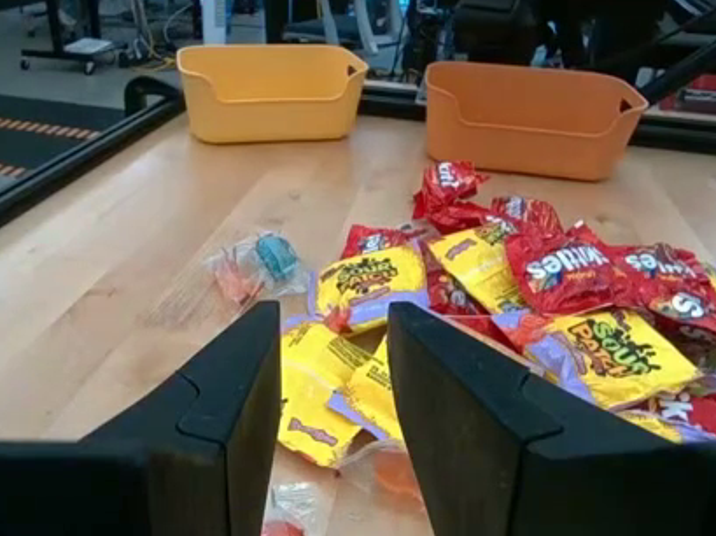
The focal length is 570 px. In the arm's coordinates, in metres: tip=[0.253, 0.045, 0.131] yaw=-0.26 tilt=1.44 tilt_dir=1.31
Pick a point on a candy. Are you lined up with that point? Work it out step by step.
Candy: at (370, 281)
Spot straight below the gripper: below the image
Error right in the image ≈ 0.038 m
Error up in the image ≈ 0.205 m
Image right, in the arm's axes = (cos(yaw), sin(yaw)) = (cos(-0.26), sin(-0.26)) = (0.966, -0.257)
Image up, in the arm's axes = (-sin(yaw), cos(yaw)) = (0.257, 0.966)
Move = error right * image right + error up * image up = 0.038 * (0.966, -0.257) + 0.205 * (0.257, 0.966) = (0.089, 0.188) m
Goal = tip + move = (0.253, 0.045) + (0.089, 0.188) = (0.342, 0.233) m
Length of the move = sqrt(0.089^2 + 0.188^2) = 0.208 m
Lined up (within 0.02 m)? 0.208 >= 0.02, so no
